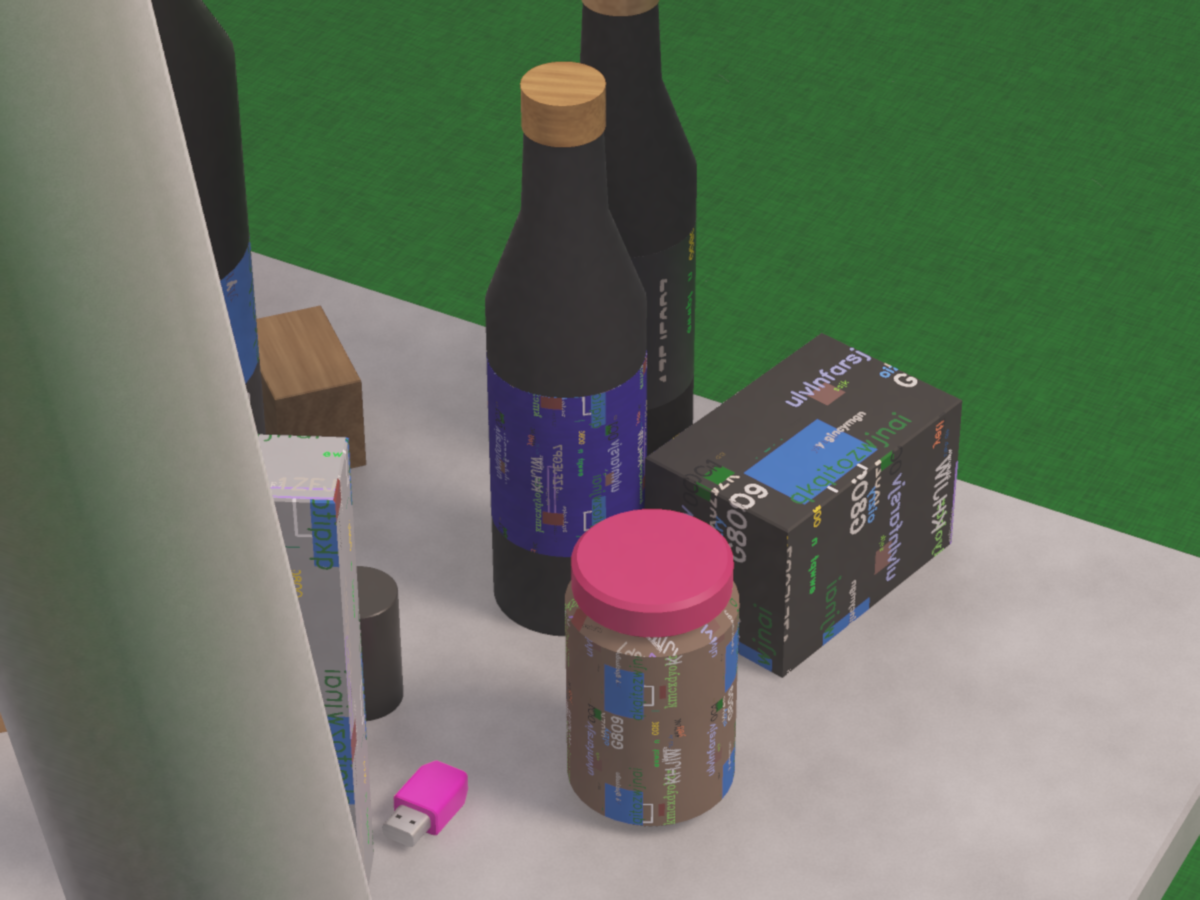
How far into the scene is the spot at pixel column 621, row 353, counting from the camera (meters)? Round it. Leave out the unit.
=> 1.2
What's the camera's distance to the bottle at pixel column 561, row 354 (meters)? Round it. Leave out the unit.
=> 1.2
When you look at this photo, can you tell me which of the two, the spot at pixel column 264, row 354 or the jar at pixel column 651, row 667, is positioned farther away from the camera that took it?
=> spot at pixel column 264, row 354
